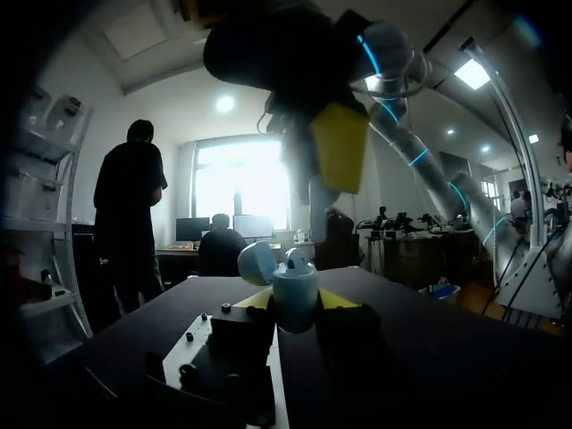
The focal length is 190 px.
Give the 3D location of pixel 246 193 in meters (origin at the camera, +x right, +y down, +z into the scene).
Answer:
(-0.717, -0.377, 2.734)

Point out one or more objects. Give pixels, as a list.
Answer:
- lid (256, 264)

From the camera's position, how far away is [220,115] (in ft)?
7.126

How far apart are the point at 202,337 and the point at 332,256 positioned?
5.017ft

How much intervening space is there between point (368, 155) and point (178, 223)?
3.172 m

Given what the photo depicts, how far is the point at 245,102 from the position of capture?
6.585 ft

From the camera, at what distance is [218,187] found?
8.867ft

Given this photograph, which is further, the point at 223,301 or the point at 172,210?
the point at 172,210

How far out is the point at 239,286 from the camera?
55.0 centimetres

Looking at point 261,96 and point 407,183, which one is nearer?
point 261,96

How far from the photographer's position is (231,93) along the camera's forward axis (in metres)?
1.797

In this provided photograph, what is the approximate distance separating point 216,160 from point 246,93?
123.9 centimetres

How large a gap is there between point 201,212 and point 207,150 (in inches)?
40.25

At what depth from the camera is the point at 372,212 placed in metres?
2.905

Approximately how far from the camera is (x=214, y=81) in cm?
153.8

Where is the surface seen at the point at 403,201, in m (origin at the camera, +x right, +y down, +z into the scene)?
(1.835, -0.289, 2.777)

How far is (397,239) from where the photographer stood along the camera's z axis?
1.748 metres

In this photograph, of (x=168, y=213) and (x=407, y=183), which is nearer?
(x=168, y=213)
